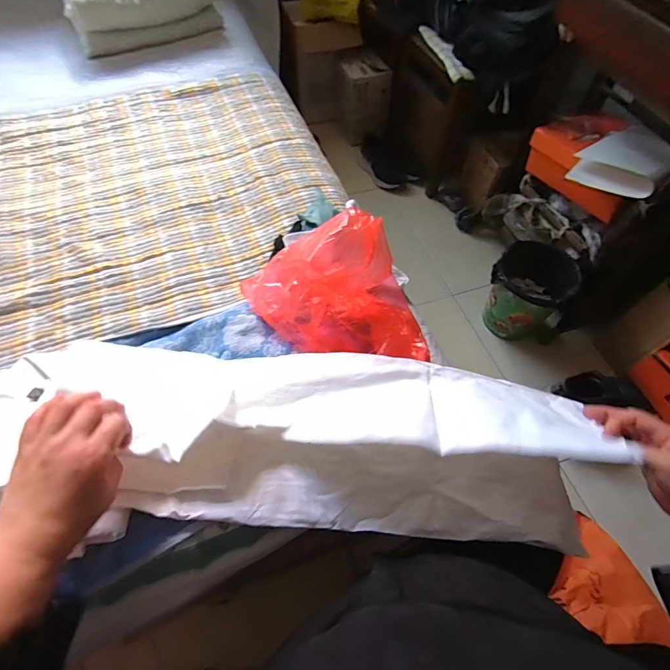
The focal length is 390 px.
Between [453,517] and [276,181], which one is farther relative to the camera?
[276,181]

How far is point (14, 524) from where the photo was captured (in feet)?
1.000

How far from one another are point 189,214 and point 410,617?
0.829m

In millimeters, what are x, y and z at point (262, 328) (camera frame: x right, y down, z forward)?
(-112, -7, 610)

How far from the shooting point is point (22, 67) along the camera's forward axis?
3.833ft

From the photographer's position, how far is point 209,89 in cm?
112.6

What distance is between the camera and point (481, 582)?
0.367 meters

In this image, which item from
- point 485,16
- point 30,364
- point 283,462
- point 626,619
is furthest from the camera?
point 485,16

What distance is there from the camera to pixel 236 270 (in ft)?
2.577

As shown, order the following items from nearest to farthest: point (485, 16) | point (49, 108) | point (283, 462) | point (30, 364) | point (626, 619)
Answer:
1. point (283, 462)
2. point (30, 364)
3. point (626, 619)
4. point (49, 108)
5. point (485, 16)

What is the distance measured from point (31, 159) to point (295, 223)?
67.9cm

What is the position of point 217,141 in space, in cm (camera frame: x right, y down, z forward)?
(-29.3, -47.6, 100.5)

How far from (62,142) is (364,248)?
2.897ft

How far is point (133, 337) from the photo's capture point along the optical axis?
0.652m

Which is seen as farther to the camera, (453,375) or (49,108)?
(49,108)

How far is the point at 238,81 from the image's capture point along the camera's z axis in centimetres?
114.9

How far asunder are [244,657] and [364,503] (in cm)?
64.5

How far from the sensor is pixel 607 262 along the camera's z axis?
107.5 centimetres

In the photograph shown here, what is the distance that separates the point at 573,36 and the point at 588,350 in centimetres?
82.6

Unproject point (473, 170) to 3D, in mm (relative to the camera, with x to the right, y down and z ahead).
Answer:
(494, -583, 1450)

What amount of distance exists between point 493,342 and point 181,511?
1.074 metres

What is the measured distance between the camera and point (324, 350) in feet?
1.839

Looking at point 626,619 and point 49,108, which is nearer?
point 626,619
